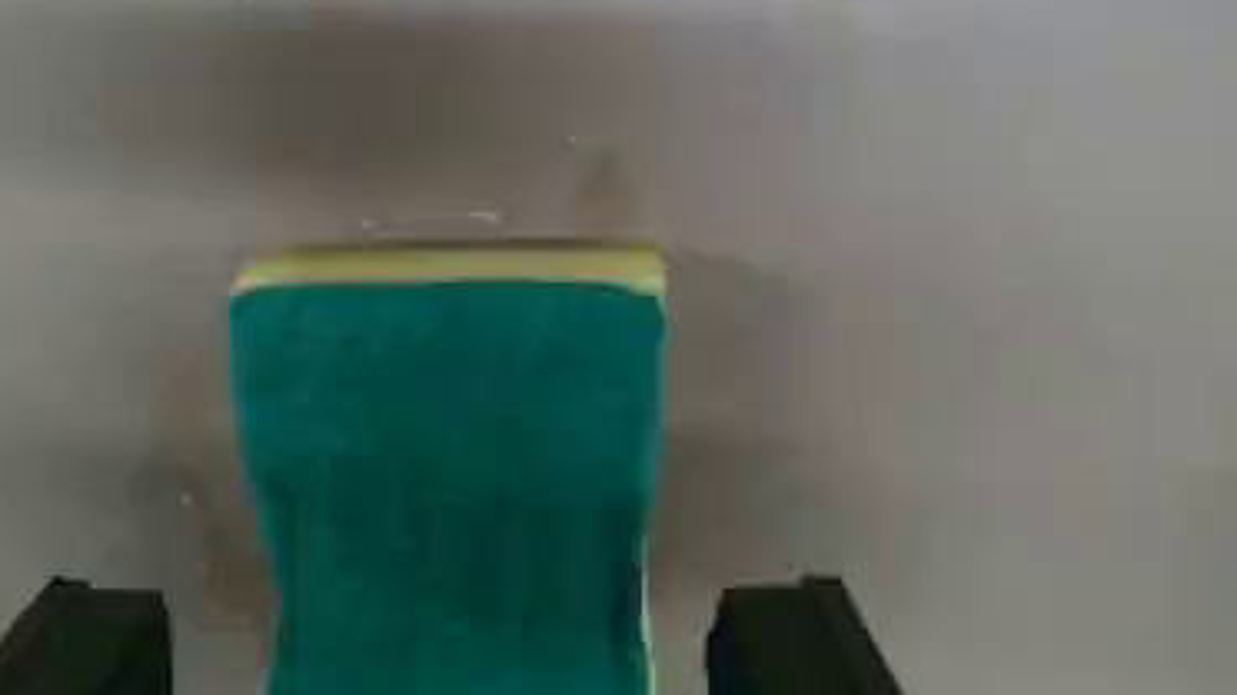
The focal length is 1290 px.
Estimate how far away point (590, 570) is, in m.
0.200
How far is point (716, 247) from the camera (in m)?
0.221
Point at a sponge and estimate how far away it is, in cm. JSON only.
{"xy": [443, 404], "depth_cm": 19.4}
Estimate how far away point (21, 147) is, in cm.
21.9
